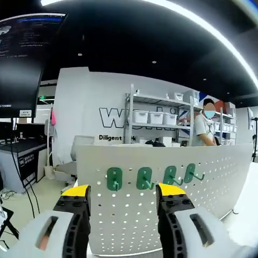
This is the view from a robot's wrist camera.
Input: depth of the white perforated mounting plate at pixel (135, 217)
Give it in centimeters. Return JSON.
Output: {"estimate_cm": 18.5}
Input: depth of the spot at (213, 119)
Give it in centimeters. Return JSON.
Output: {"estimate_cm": 311.5}
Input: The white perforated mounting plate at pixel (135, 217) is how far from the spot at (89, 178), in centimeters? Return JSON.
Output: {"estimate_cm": 13.3}
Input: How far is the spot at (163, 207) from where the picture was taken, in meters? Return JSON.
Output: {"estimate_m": 0.064}
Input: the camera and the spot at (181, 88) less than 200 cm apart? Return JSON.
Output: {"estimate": false}
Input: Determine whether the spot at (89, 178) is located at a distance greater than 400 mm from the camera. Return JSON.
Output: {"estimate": false}
